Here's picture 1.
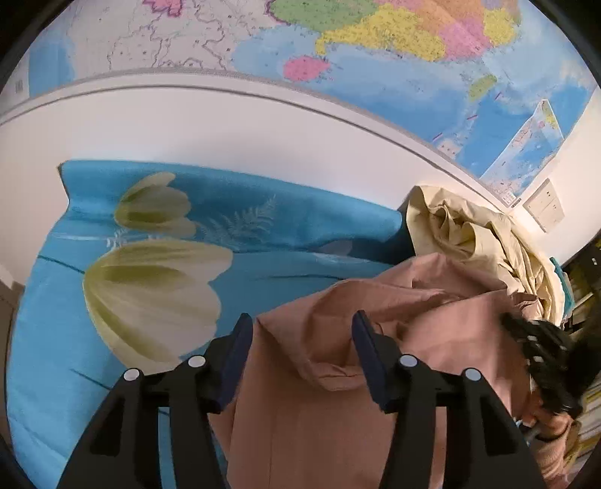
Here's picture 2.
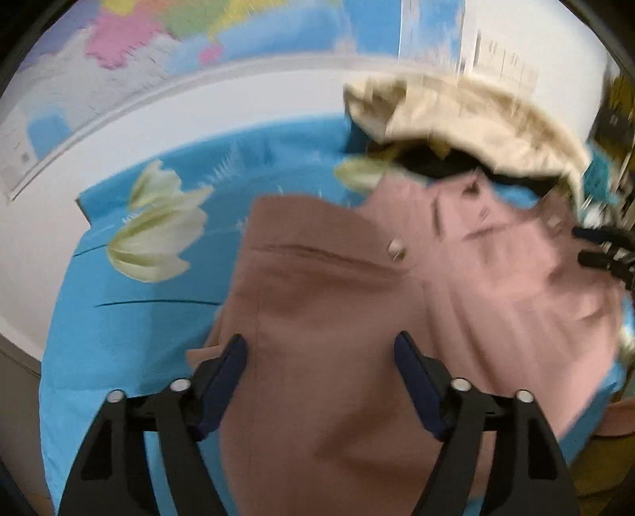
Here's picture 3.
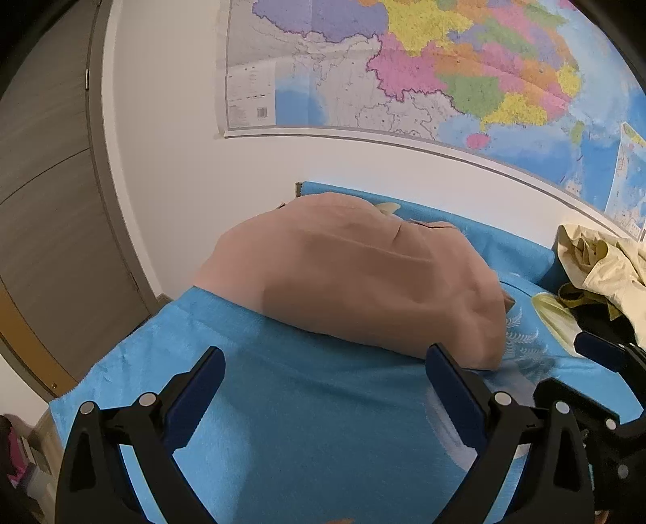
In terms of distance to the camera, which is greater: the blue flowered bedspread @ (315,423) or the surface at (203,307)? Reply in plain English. Probably the surface at (203,307).
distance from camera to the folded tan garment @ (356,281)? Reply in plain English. Maybe 218 mm.
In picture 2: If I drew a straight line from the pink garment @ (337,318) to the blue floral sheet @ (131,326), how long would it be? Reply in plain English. It's about 188 mm.
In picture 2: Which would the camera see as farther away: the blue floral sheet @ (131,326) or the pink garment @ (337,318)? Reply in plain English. The blue floral sheet is deeper.
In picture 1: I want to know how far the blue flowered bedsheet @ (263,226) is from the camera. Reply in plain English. Looks like 269 mm.
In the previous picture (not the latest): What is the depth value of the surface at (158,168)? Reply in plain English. It's roughly 289 mm from the lens.
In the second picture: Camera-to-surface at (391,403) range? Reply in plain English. Its depth is about 110 mm.
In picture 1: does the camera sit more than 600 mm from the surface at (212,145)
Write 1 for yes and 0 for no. 0
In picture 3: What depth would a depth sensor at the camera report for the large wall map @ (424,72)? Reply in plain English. Around 254 mm.
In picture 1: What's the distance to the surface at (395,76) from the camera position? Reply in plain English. Roughly 175 mm.
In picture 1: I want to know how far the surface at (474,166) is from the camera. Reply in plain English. That's 268 mm.
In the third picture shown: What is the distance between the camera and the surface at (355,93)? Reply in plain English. 318 mm.
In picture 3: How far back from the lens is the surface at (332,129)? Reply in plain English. The camera is 367 mm from the surface at (332,129).
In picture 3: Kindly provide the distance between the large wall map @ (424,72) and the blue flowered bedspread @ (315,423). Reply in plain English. I'd say 445 mm.
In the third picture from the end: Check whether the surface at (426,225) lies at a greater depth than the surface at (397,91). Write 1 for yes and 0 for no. 1
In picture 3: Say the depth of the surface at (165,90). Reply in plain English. Approximately 417 mm.
